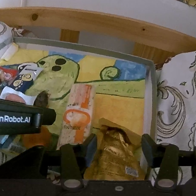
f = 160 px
the gold foil snack pack at <115, 157> z-depth - 16.1 centimetres
pixel <34, 78> z-depth - 28.6 centimetres
pixel <47, 104> z-depth - 23.8 centimetres
pixel <62, 85> z-depth - 28.0 centimetres
pixel <83, 96> z-depth - 22.2 centimetres
pixel <141, 162> z-depth - 16.5 centimetres
far object pixel <69, 116> vs pixel <109, 108> - pixel <109, 108>
